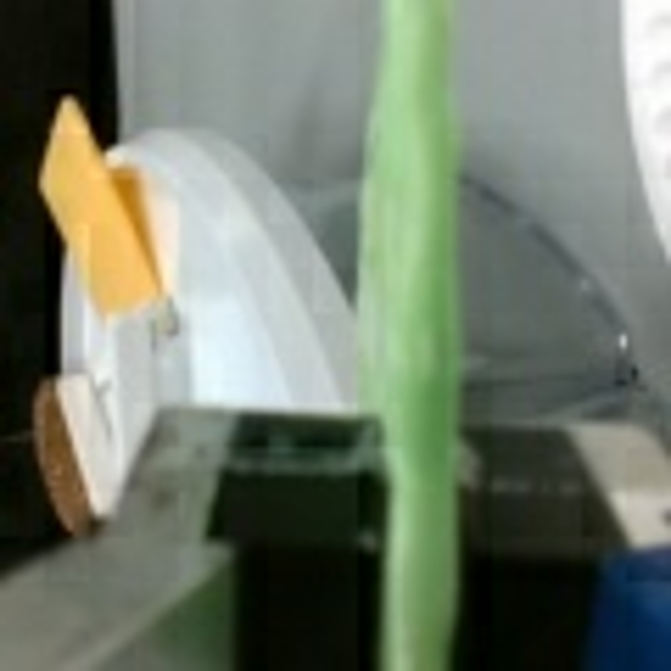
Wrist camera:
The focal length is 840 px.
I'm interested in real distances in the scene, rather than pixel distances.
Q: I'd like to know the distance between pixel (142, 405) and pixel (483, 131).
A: I'd say 4.9 inches.
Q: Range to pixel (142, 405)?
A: Estimated at 9.2 inches.
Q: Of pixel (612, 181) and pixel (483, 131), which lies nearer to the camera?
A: Pixel (612, 181) sits closer.
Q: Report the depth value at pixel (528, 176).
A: Its depth is about 9.2 inches.
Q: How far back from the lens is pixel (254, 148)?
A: Maybe 14.9 inches.
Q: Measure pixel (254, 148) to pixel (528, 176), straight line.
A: Just about 7.0 inches.
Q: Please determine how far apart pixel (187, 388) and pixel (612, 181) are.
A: Around 4.9 inches, point to point.
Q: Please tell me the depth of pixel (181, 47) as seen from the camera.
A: 17.2 inches from the camera.
